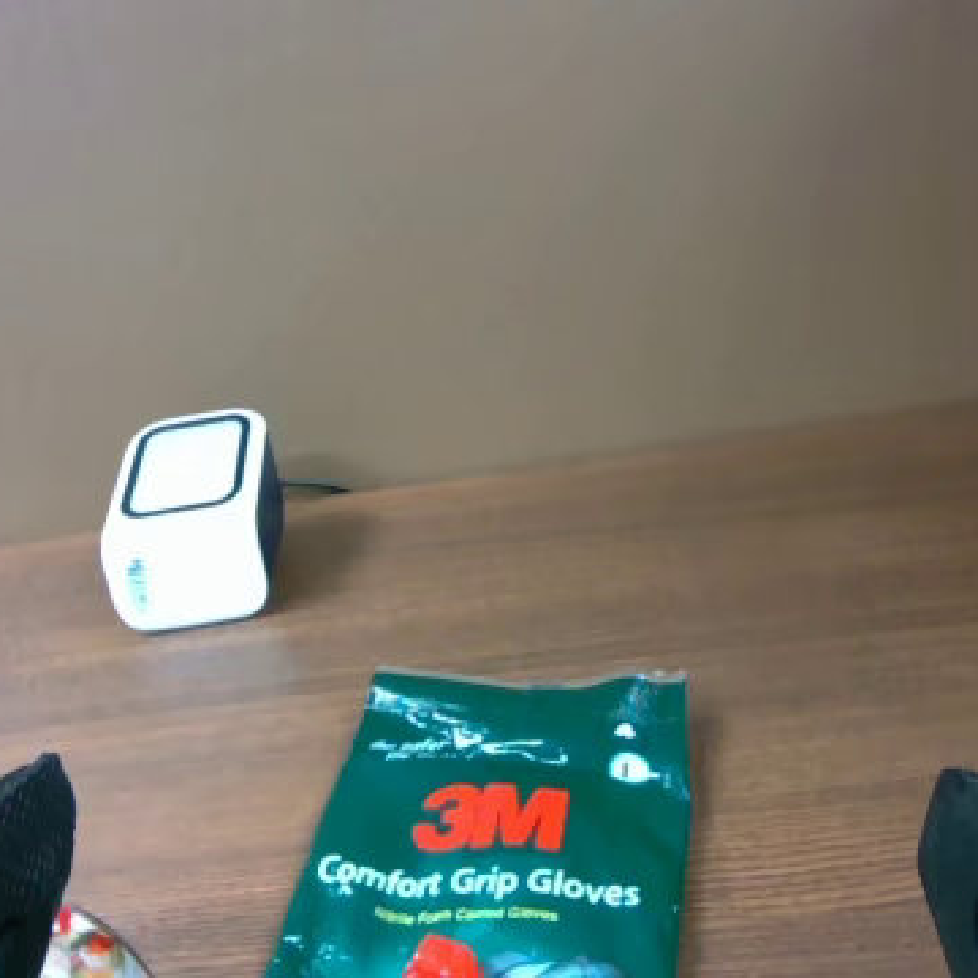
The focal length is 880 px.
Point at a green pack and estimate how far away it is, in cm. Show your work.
Position in the image: (495, 865)
Edges: (321, 824), (688, 824)
Size in the image = 688 - 321 = 367 px
True size ≈ 13.5 cm
Distance from the camera = focal length · true size / size in the image = 880 · 13.5 / 367 = 32.4 cm
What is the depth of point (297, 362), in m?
0.602
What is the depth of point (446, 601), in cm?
48.9
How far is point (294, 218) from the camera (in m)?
0.562
